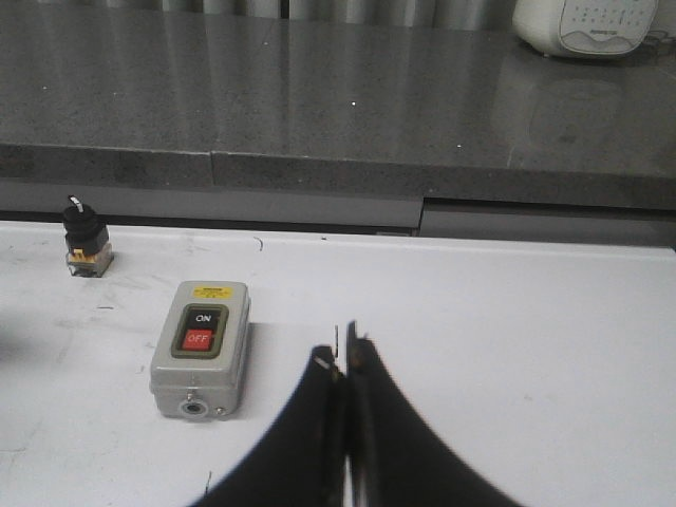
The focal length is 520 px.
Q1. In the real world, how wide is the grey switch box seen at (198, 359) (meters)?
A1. 0.062 meters

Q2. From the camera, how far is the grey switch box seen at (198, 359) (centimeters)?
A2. 35.3 centimeters

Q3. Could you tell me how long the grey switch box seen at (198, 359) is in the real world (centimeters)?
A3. 10.5 centimeters

